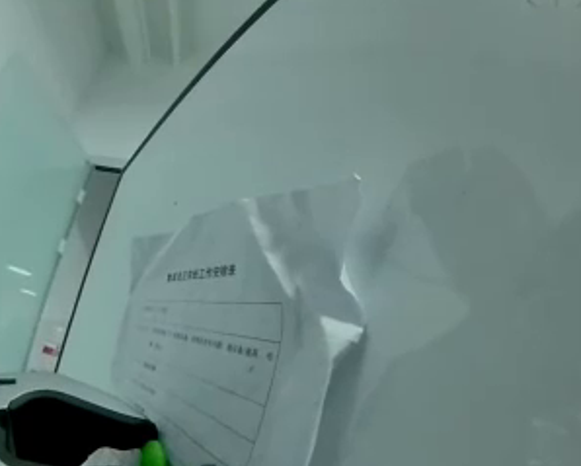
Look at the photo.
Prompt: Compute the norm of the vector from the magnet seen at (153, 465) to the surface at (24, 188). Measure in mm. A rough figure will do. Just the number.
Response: 1483

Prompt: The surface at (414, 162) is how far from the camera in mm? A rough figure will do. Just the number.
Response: 121

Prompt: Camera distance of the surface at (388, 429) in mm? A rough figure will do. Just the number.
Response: 79

